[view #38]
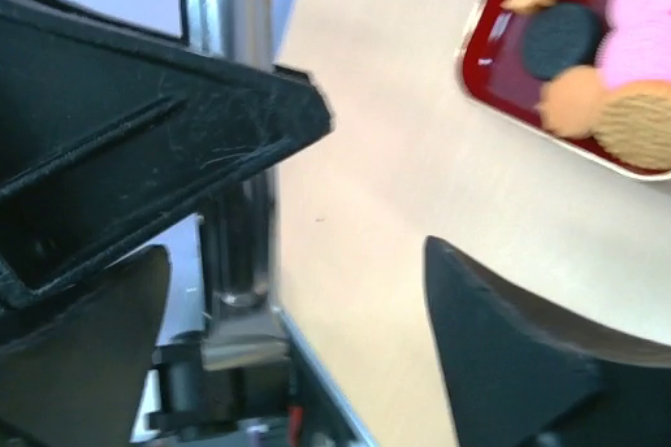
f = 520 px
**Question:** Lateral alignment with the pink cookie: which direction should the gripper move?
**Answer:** right

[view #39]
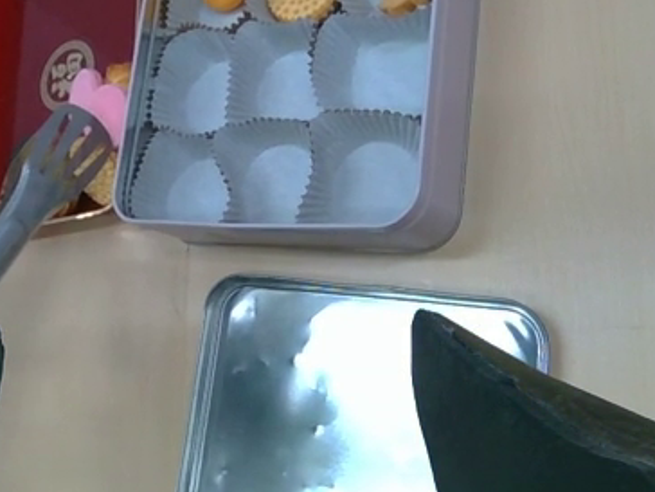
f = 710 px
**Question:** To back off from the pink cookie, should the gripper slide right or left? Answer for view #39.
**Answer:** right

